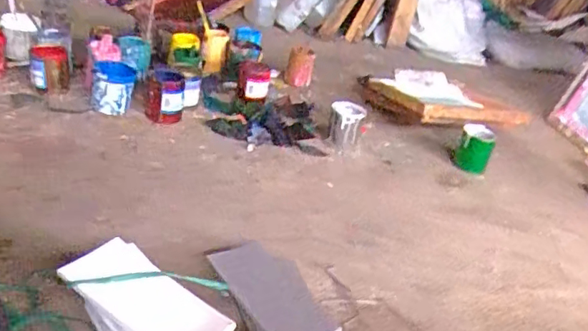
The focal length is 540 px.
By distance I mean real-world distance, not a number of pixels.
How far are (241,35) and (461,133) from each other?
32.59 inches

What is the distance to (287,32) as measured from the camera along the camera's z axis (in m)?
2.418

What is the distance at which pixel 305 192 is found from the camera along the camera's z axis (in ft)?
4.655

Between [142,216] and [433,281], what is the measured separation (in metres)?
0.720

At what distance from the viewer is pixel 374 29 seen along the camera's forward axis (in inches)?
95.66

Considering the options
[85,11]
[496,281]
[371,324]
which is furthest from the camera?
[85,11]

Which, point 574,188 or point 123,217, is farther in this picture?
point 574,188

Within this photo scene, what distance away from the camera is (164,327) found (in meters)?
0.813

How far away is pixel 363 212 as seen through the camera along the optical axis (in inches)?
53.38

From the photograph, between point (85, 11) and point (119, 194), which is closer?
point (119, 194)

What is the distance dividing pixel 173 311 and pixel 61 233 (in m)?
0.623

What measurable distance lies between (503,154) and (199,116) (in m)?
0.918

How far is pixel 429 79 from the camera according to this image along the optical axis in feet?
5.955

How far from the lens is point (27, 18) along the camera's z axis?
5.240ft

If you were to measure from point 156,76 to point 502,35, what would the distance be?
1.763 meters

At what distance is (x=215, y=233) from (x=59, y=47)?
0.760m

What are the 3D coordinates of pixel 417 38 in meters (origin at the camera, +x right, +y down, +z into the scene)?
(0.568, -0.585, 2.477)

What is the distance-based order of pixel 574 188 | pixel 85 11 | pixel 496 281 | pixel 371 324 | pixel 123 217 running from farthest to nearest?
pixel 85 11, pixel 574 188, pixel 123 217, pixel 496 281, pixel 371 324

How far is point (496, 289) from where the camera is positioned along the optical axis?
3.920 feet

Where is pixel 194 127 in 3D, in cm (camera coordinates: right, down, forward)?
(-28.1, -10.9, 152.5)

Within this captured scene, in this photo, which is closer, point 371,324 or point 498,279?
point 371,324

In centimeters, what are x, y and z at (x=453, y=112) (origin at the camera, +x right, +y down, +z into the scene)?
(47.3, -15.5, 159.0)

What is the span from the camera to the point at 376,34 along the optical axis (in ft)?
8.054
